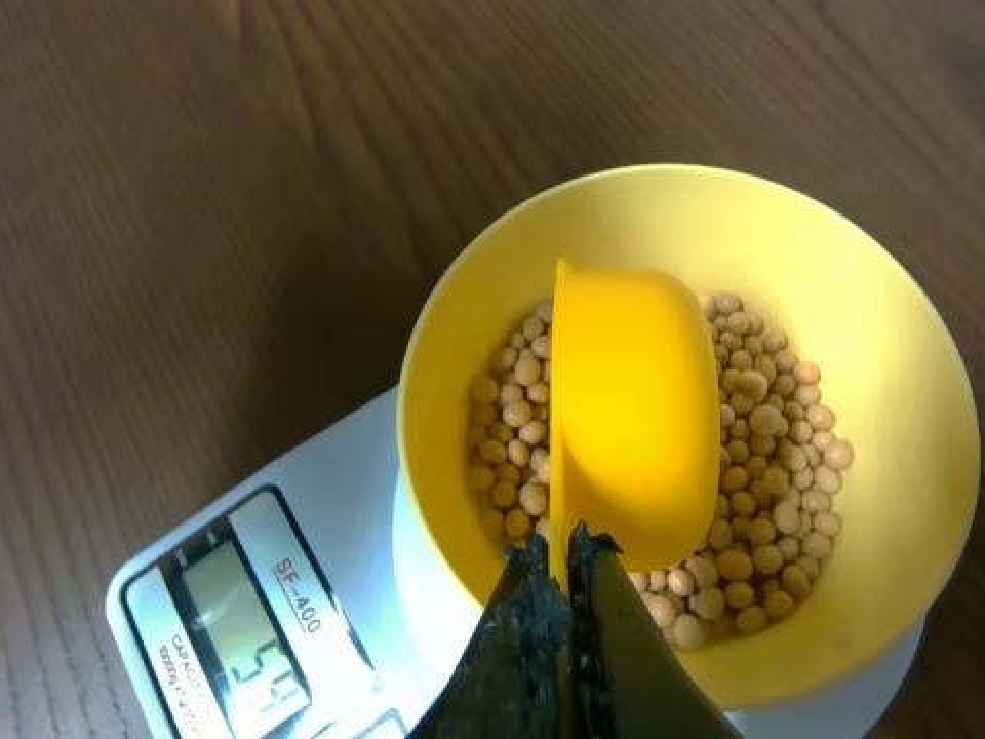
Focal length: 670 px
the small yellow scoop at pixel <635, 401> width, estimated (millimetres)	29
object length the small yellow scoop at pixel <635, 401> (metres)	0.054
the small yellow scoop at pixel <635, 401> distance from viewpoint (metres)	0.112
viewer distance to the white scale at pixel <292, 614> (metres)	0.186
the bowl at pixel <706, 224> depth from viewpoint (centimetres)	16.7
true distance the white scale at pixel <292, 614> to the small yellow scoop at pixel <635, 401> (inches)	5.1
